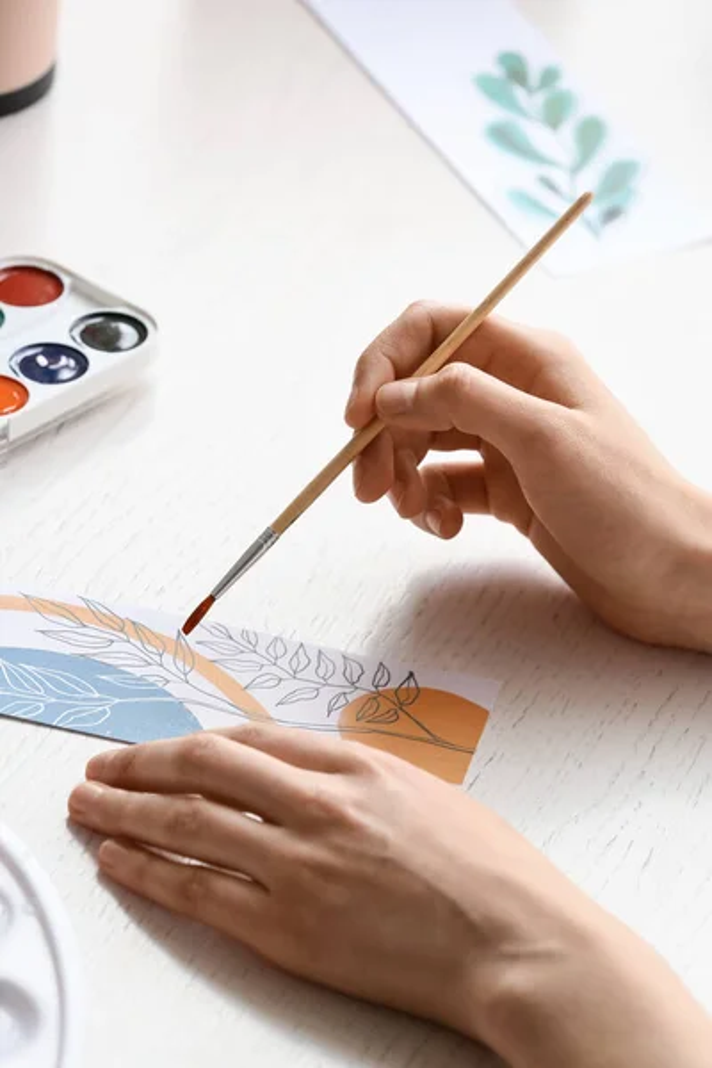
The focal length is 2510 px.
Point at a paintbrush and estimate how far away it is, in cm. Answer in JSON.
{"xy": [376, 424], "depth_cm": 75.6}
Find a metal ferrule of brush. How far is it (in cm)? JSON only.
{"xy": [246, 561], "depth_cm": 74.7}
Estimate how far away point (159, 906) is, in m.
0.661
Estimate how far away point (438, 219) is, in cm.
96.7
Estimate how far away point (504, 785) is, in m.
0.713
